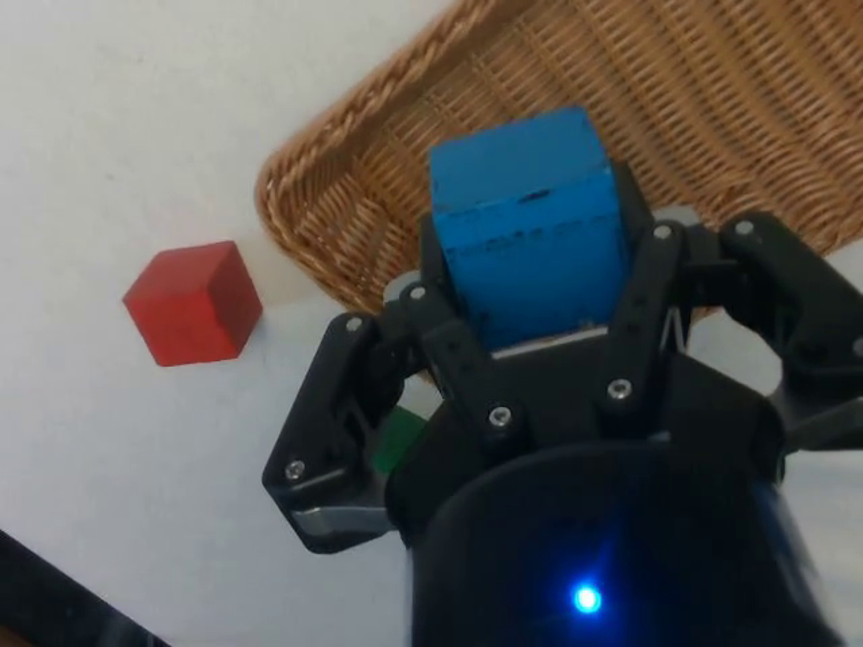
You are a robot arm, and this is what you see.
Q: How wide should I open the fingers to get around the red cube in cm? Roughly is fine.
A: 7
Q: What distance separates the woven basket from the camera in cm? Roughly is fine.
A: 39
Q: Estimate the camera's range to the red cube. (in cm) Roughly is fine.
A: 44
